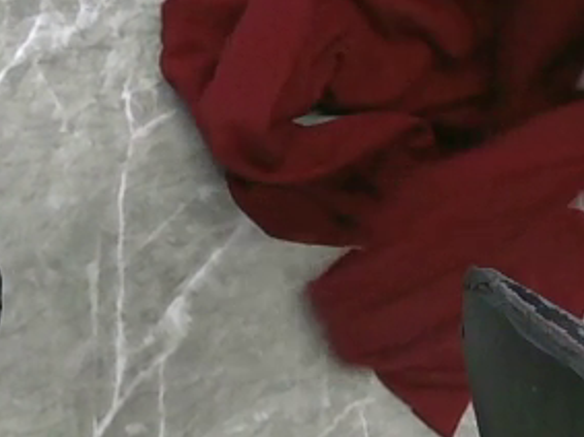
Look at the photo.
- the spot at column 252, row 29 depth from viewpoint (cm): 38.4
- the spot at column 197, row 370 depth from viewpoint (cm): 37.5
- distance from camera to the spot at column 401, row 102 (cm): 43.5
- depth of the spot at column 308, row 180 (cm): 40.4
